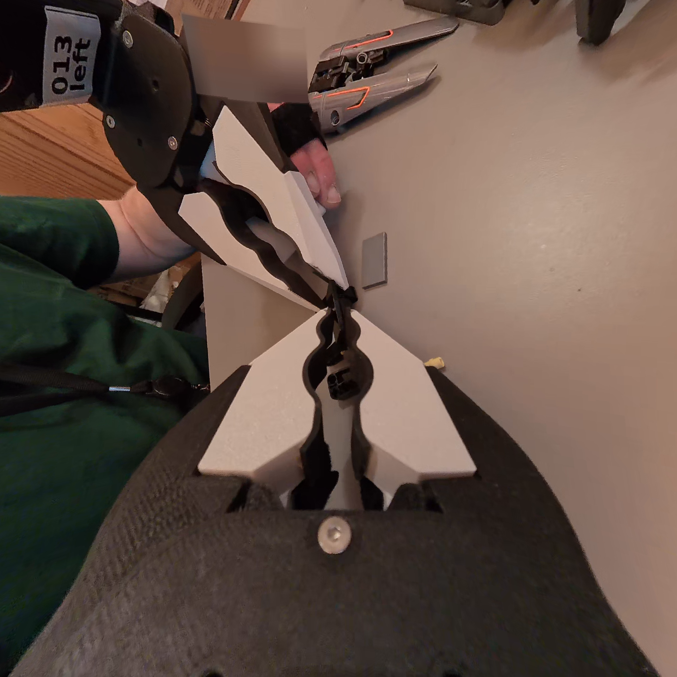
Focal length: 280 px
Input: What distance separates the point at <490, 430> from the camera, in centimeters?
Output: Roughly 7.3 centimeters
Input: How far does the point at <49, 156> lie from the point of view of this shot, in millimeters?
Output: Roughly 491 millimeters
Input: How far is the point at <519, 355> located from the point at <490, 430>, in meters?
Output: Roughly 0.052 meters
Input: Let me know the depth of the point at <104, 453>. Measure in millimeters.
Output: Roughly 226 millimeters
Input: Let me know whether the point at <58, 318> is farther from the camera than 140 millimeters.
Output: Yep
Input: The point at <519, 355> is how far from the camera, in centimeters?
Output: Roughly 11.1 centimeters
